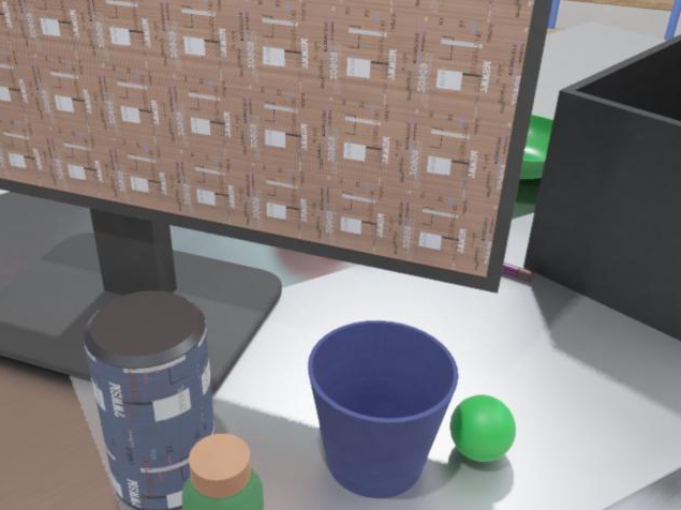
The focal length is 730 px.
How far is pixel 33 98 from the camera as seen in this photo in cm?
51.3

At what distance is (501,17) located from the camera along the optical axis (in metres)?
0.387

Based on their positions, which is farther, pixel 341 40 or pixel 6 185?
pixel 6 185

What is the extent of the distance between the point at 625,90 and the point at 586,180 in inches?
4.80

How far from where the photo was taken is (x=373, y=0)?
403mm

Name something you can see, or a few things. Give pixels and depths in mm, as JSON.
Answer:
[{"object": "ball", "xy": [483, 428], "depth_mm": 457}, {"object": "cup", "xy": [380, 387], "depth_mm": 490}, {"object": "can", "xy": [150, 392], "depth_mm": 383}, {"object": "monitor", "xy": [212, 141], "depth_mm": 485}]

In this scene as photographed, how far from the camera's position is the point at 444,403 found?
1.353 feet

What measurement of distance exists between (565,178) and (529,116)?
218 millimetres

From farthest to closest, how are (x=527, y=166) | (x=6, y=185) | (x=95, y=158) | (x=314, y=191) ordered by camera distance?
(x=527, y=166)
(x=6, y=185)
(x=95, y=158)
(x=314, y=191)

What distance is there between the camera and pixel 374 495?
451 mm

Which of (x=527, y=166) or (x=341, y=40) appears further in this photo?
(x=527, y=166)

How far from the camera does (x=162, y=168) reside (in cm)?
50.9

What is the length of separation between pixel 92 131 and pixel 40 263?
183 mm

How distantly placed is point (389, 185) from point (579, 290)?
267mm

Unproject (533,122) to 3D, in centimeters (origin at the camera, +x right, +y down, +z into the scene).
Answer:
(23.4, -16.1, 89.3)

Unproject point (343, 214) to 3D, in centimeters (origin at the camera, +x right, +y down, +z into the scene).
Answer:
(0.2, -2.7, 48.2)

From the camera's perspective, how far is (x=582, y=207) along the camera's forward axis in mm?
611

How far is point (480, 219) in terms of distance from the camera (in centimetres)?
45.2
